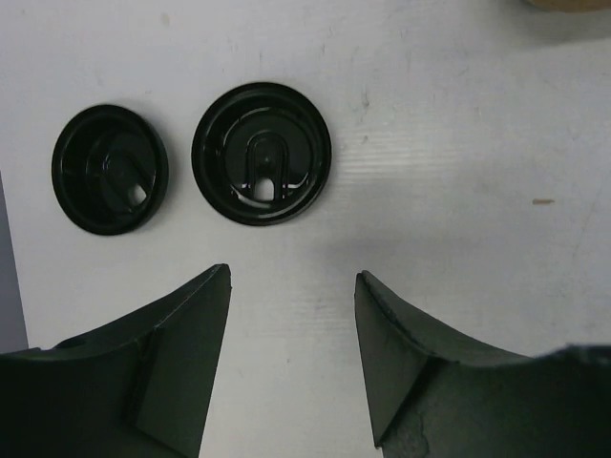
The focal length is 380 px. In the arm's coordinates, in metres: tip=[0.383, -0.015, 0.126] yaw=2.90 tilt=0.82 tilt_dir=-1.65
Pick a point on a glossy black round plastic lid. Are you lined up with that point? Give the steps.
Glossy black round plastic lid: at (262, 142)
Where the gripper would land if lowered vertically: (324, 245)
Offset right in the picture ≈ -0.043 m
Offset up in the picture ≈ 0.069 m
Picture right, in the arm's axes = (cos(yaw), sin(yaw)) = (cos(2.90), sin(2.90)) = (-0.971, 0.239)
Picture up, in the arm's axes = (-sin(yaw), cos(yaw)) = (-0.239, -0.971)
Move = offset right × picture right + offset up × picture up = -0.043 × (-0.971, 0.239) + 0.069 × (-0.239, -0.971) = (0.025, -0.077) m
New position = tip + move = (0.383, -0.015) + (0.025, -0.077) = (0.408, -0.092) m
Distance to move = √(0.025² + (-0.077)²) = 0.081 m
Lined up (within 0.02 m)? 0.081 ≥ 0.02, so no
